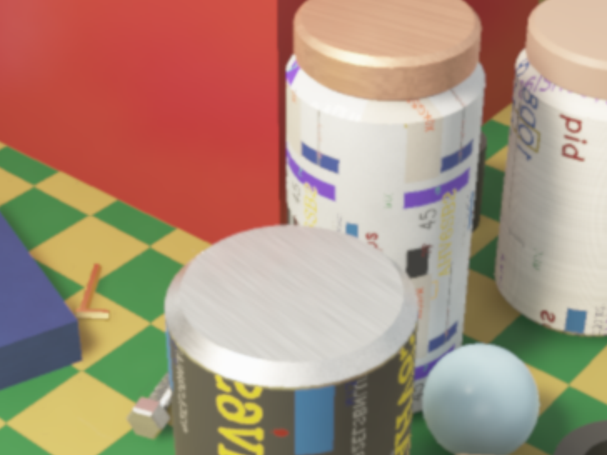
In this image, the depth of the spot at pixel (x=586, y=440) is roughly 452 mm.
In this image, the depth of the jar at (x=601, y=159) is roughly 473 mm.
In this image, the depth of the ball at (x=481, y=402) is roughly 446 mm.
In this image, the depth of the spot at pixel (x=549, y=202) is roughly 493 mm.
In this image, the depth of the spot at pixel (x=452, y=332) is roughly 475 mm.
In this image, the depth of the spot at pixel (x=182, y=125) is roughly 551 mm.
